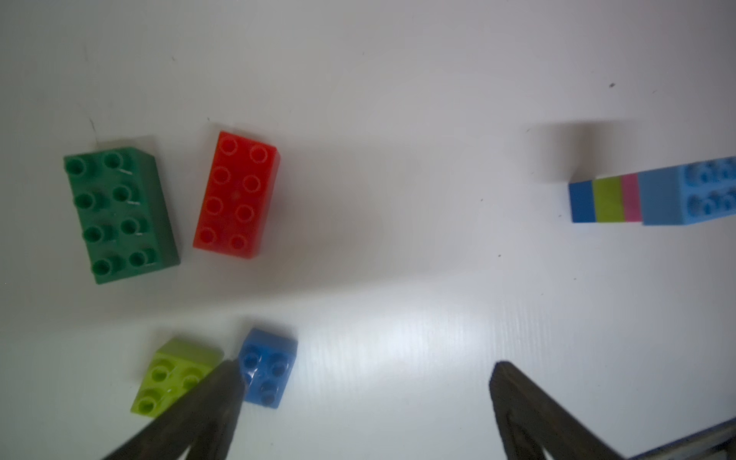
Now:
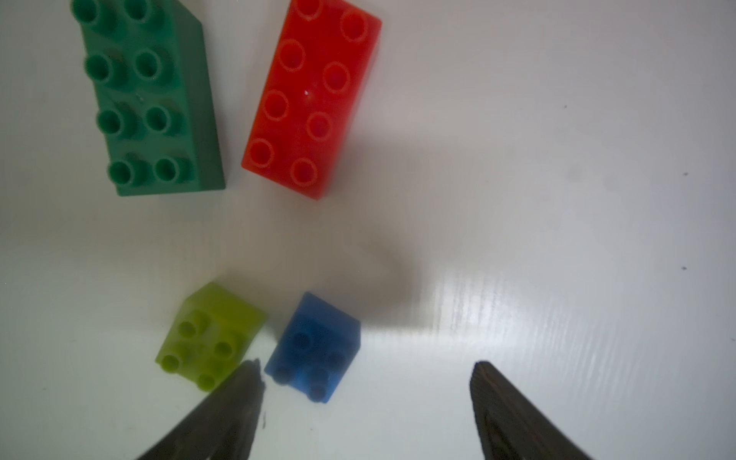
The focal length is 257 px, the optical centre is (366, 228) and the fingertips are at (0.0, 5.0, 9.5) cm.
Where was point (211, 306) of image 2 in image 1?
[176, 354]
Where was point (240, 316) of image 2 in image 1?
[200, 356]
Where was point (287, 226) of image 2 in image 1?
[230, 282]
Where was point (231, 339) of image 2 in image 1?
[195, 375]
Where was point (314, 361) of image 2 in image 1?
[263, 376]
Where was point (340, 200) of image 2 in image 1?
[268, 256]
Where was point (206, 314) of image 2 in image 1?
[172, 360]
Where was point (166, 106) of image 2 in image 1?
[135, 217]
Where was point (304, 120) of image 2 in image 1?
[233, 211]
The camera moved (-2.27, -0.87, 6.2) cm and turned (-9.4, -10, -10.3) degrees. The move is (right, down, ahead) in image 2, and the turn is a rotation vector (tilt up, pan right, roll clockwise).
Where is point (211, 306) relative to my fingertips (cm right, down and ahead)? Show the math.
In image 1: (176, 354)
Lens distortion: small, but non-square pixels can throw off triangulation
Depth: about 11.3 cm
Right of the camera: about -6.8 cm
Down from the camera: about 3.2 cm
From the fingertips = (right, down, depth) - fingertips = (-6.8, 3.2, 11.3) - (0.0, 5.0, 9.5) = (-6.8, -1.8, 1.8) cm
Would the fingertips close on that exact spot? no
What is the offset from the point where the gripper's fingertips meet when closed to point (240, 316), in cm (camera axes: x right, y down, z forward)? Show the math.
In image 1: (200, 356)
Lens distortion: small, but non-square pixels can throw off triangulation
Depth: about 11.7 cm
Right of the camera: about -5.7 cm
Down from the camera: about 3.7 cm
From the fingertips = (right, down, depth) - fingertips = (-5.7, 3.7, 11.7) - (0.0, 5.0, 9.5) = (-5.7, -1.3, 2.2) cm
Would the fingertips close on that exact spot? no
